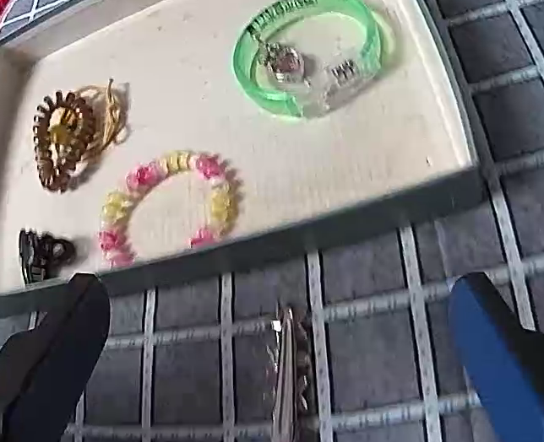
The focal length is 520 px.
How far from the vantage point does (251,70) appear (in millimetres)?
255

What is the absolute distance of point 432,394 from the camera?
0.572 feet

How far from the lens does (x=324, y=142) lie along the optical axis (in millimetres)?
233

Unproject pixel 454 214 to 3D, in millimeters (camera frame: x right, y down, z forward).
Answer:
(72, -1, 197)

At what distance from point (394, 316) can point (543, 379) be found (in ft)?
0.376

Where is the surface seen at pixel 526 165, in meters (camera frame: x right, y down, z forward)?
(0.103, -0.020, 0.193)

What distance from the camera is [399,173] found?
0.213 meters

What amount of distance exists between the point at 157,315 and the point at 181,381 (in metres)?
0.034

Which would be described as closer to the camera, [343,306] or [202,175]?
[343,306]

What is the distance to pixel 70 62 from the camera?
0.342 metres

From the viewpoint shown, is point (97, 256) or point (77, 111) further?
point (77, 111)

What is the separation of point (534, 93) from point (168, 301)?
7.42 inches

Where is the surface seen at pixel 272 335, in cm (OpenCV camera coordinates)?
(0.0, 4.7, 20.8)

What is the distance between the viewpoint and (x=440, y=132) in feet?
0.699

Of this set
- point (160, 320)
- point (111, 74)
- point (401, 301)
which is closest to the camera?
point (401, 301)

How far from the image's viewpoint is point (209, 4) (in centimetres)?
30.6

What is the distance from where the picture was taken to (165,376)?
218mm

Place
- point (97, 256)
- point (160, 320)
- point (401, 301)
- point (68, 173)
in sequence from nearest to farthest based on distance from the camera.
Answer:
point (401, 301) < point (160, 320) < point (97, 256) < point (68, 173)

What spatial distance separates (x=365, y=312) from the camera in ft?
0.647

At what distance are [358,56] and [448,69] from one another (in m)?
0.053

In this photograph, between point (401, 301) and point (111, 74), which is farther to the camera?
point (111, 74)

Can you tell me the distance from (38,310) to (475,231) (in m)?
0.219
